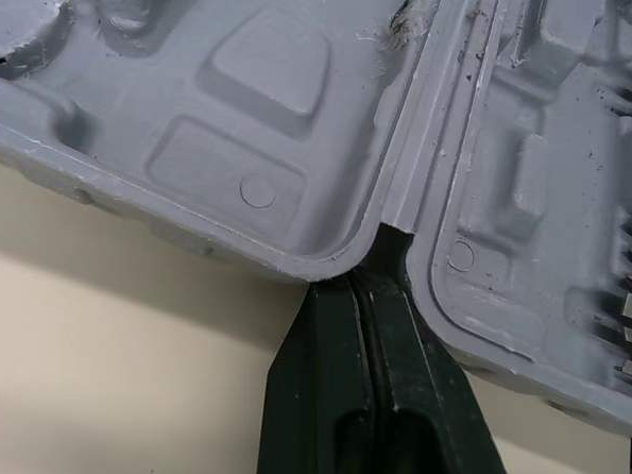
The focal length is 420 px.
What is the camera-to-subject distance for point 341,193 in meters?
0.091

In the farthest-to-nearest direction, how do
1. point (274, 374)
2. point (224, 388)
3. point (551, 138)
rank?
point (551, 138) → point (224, 388) → point (274, 374)

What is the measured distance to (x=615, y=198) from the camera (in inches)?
4.70

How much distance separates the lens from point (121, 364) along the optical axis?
83 millimetres

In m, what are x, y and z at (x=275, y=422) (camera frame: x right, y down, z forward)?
(-0.006, 0.026, 0.057)

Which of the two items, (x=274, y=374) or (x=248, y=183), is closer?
(x=274, y=374)

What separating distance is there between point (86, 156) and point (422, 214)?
0.062 m

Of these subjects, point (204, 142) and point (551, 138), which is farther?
point (551, 138)

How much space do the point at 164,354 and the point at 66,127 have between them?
0.155ft

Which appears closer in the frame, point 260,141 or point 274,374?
point 274,374

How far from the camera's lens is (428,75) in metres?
0.099

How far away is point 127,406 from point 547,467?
94 mm

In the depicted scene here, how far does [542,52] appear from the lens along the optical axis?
0.399 ft

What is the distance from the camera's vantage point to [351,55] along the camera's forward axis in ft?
0.365

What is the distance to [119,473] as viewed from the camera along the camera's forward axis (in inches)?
3.03

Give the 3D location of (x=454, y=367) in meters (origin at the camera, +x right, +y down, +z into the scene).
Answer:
(0.021, 0.020, 0.065)

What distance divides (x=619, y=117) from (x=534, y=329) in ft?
0.285

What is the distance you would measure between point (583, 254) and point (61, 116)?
0.127m

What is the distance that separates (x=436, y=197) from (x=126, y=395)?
74 mm

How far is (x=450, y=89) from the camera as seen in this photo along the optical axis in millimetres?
99

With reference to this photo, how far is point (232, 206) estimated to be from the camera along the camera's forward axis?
0.292ft

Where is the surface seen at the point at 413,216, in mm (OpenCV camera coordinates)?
(19, -4, 83)

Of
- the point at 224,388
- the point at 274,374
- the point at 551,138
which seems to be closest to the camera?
the point at 274,374
